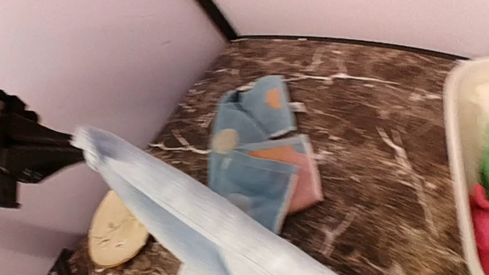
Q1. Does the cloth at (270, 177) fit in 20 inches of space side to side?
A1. yes

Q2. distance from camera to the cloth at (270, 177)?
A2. 15.7 inches

